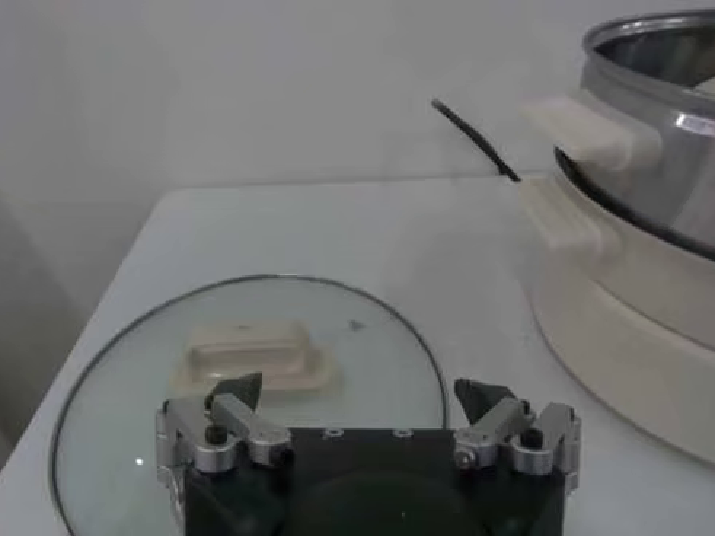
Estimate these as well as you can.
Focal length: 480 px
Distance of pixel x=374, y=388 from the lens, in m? Roughly 0.369 meters from the viewpoint.
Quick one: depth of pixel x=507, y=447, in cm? The depth is 15.5 centimeters.
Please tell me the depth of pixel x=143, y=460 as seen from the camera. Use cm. Close to 31.6 centimeters.
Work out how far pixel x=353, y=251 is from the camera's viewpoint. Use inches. Its depth is about 20.3 inches.
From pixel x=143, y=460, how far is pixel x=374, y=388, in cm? Somewhere around 17.2 centimeters.
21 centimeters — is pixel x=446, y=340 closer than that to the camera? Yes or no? No
